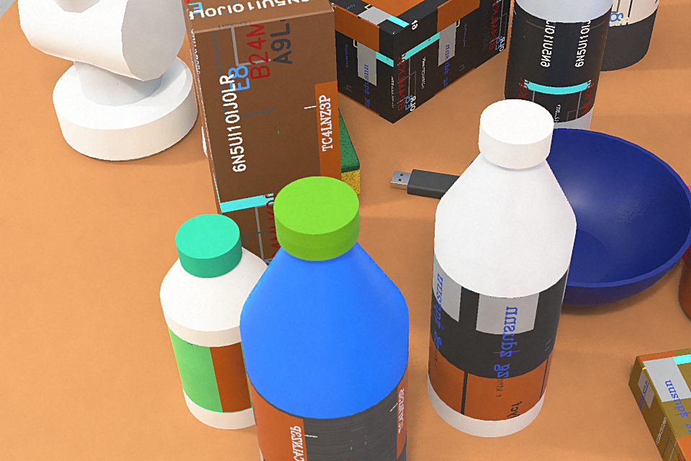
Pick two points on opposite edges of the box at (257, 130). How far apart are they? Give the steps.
True size ≈ 6.8 cm
Edges: (204, 133), (338, 127)
Size in pixels = √((338 - 204)² + (133 - 127)²) = 134 px
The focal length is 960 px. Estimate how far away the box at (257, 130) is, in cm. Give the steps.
Distance from the camera = focal length · true size / size in pixels = 960 · 6.8 / 134 = 48.7 cm
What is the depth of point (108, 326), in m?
0.564
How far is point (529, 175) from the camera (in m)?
0.401
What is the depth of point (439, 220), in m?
0.432
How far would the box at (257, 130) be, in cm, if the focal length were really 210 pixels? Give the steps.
Distance from the camera = focal length · true size / size in pixels = 210 · 6.8 / 134 = 10.7 cm
